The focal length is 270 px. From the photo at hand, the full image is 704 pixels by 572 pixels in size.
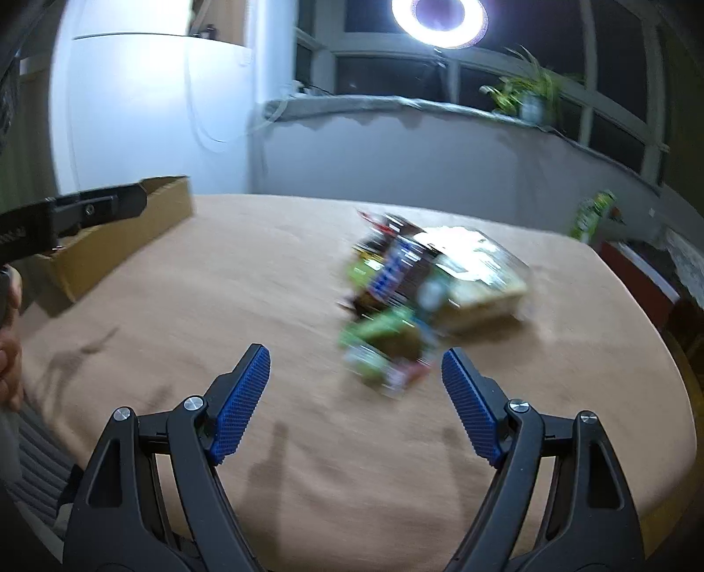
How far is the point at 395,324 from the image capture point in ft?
0.549

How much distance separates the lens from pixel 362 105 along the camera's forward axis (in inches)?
26.30

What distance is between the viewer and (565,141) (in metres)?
0.566

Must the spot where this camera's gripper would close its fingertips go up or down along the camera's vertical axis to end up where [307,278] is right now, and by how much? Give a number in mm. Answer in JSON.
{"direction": "up", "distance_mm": 37}

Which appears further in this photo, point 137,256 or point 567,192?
point 567,192

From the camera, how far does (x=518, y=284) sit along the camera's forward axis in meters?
0.191

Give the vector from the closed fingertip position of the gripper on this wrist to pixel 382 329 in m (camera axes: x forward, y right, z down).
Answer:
(0.040, 0.018, -0.004)

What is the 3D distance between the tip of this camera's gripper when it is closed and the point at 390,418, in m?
0.047

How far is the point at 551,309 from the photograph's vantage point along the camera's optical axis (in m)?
0.214

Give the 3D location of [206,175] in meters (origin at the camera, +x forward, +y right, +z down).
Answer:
(0.604, -0.384, -0.272)

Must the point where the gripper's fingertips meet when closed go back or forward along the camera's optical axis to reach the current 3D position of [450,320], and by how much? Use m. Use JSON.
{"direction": "forward", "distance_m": 0.049}

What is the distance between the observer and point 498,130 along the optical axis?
0.620m

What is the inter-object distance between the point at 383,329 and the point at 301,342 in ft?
0.194

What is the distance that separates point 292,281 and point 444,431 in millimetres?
177

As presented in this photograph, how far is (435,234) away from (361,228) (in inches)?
4.54

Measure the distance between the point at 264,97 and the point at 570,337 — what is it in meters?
1.001

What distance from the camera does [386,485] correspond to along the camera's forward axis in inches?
4.06

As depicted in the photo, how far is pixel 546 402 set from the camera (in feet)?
0.436

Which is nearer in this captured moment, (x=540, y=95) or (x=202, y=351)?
(x=202, y=351)

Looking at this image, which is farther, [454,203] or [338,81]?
[338,81]

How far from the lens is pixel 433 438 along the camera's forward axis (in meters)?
0.124

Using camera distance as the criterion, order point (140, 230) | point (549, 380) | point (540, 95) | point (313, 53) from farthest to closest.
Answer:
point (313, 53)
point (540, 95)
point (140, 230)
point (549, 380)

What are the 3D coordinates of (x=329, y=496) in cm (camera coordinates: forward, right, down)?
(9.8, -1.1, 10.4)

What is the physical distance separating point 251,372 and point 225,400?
0.021 metres

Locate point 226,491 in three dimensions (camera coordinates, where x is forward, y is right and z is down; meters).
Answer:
(0.093, -0.063, 0.106)

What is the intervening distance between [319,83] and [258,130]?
2.573 feet

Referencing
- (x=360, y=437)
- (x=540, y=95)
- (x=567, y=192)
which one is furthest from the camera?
(x=567, y=192)
